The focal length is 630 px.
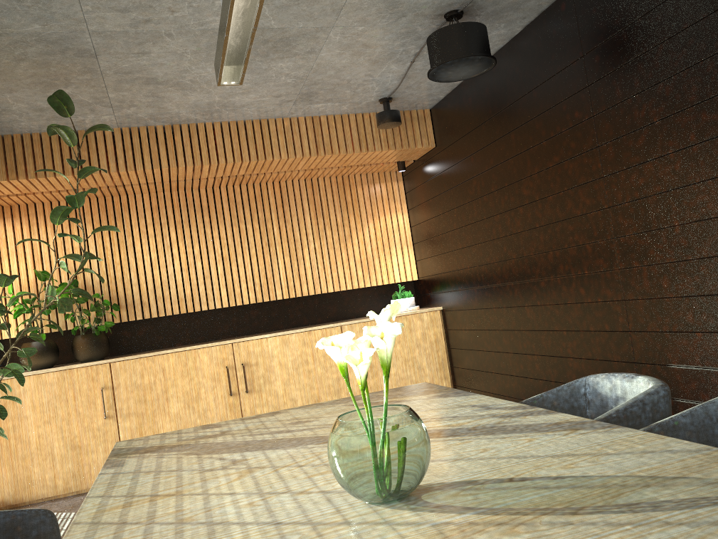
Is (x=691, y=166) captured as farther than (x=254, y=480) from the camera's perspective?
Yes

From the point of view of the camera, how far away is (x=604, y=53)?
14.1 ft

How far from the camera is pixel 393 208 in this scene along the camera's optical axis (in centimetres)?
807

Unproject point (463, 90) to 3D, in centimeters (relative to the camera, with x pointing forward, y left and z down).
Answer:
(627, -104, -178)

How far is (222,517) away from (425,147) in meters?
5.71

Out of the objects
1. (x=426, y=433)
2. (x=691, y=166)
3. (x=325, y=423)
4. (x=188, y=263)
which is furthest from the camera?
(x=188, y=263)

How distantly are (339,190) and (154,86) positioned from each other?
308 cm

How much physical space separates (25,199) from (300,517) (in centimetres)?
612

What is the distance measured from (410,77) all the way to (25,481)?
5.38m

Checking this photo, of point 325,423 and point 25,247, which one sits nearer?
point 325,423

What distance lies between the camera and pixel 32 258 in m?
6.88

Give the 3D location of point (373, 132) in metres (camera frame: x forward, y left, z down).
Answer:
(6.87, -0.16, -1.49)

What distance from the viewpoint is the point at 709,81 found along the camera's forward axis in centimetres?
351

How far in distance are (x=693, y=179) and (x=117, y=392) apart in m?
5.49

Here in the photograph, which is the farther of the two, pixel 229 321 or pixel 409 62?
pixel 229 321

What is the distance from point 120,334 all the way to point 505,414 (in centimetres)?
569

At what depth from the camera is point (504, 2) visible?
4.63 metres

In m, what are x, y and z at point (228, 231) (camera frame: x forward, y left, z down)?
(7.47, 1.55, -0.45)

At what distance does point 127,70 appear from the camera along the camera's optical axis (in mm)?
4837

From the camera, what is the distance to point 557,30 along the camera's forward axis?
187 inches

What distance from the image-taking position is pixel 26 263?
23.1 ft

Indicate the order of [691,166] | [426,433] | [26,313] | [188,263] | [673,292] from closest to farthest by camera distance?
1. [426,433]
2. [691,166]
3. [673,292]
4. [26,313]
5. [188,263]

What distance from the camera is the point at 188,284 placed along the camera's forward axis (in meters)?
7.30
